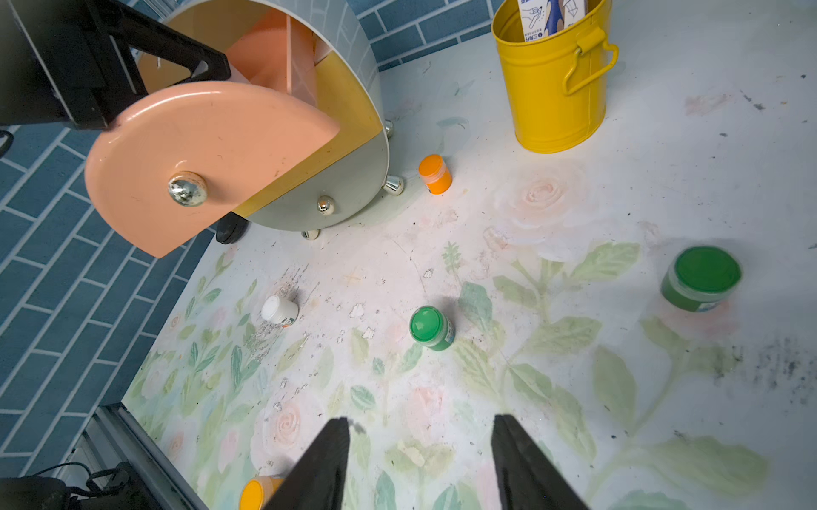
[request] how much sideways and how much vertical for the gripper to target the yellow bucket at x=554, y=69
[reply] 11.8 centimeters to the right, 11.7 centimeters up.
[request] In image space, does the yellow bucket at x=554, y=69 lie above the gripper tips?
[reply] Yes.
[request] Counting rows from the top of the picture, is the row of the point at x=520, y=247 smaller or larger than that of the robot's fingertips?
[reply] Smaller.
